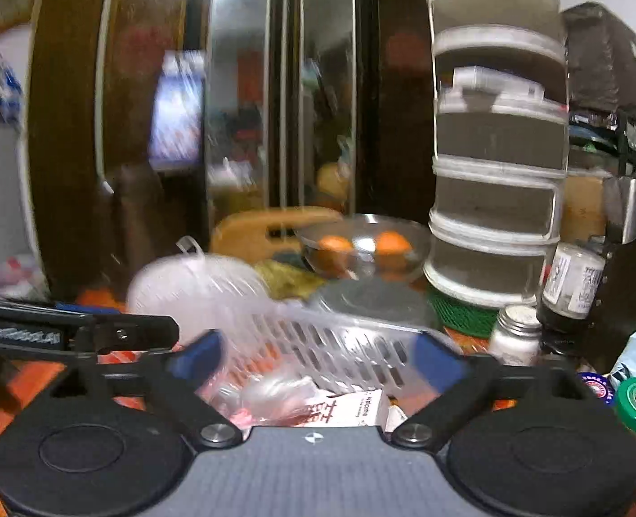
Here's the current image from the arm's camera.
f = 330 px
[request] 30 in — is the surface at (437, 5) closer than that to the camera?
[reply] yes
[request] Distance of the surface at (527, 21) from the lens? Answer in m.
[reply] about 0.319 m
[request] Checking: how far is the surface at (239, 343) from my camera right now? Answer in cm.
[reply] about 33.9 cm
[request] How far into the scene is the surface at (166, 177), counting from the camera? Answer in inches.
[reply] about 37.7 in
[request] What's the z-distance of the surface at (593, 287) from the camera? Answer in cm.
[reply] about 26.7 cm
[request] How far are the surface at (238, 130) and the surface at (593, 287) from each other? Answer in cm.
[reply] about 107.2 cm
